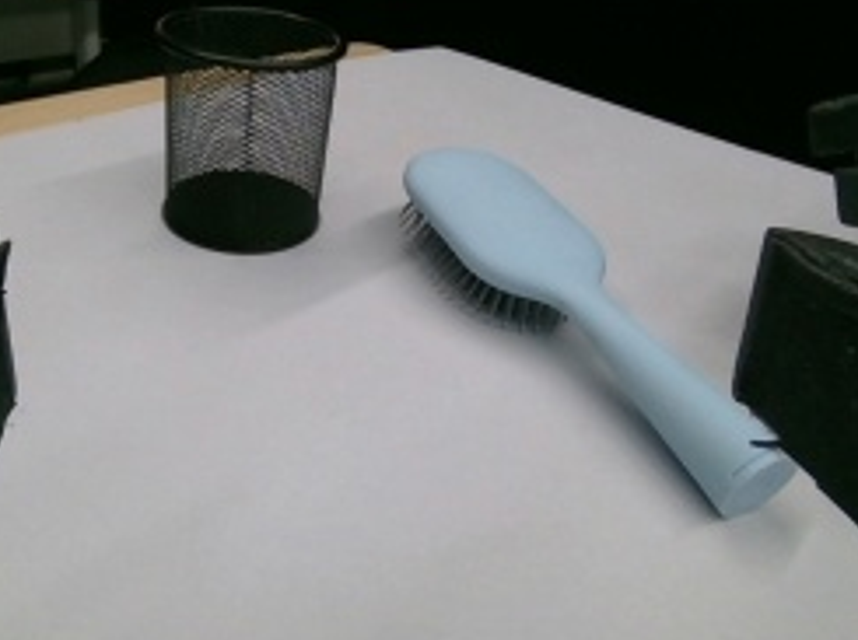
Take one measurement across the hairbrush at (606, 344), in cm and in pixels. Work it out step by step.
Actual size ~ 21.1 cm
Edge pixels: (420, 158), (762, 499)
Apparent size = sqrt((762 - 420)**2 + (499 - 158)**2) = 483 px
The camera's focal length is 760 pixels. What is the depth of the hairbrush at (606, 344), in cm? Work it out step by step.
Depth = focal length * actual size / apparent size = 760 * 21.1 / 483 = 33.2 cm
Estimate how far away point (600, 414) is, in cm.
30.1
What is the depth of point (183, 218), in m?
0.375
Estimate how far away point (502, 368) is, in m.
0.319
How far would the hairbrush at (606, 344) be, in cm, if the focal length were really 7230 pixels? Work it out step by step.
Depth = focal length * actual size / apparent size = 7230 * 21.1 / 483 = 315.8 cm
